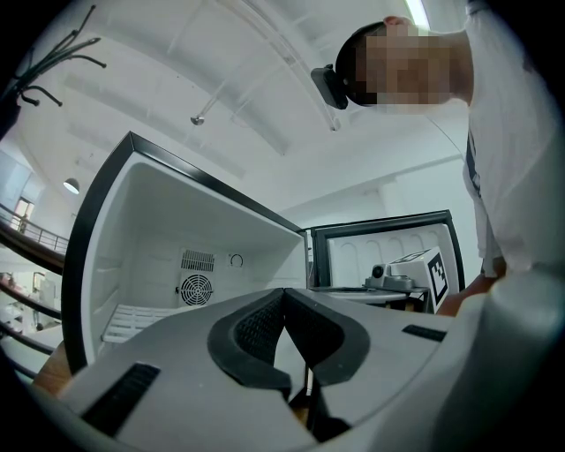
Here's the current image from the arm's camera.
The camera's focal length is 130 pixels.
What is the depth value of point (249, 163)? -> 3.66m
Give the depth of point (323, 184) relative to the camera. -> 3.10m
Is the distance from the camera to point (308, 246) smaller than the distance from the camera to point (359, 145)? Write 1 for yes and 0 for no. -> 1
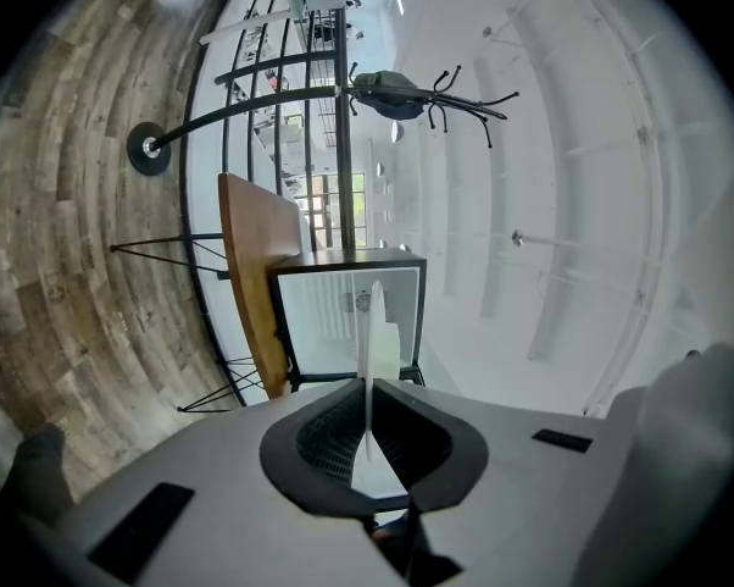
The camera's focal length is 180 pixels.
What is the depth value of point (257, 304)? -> 0.61m
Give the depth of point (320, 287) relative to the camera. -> 0.79m
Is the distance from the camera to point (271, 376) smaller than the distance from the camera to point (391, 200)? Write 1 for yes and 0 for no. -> 1
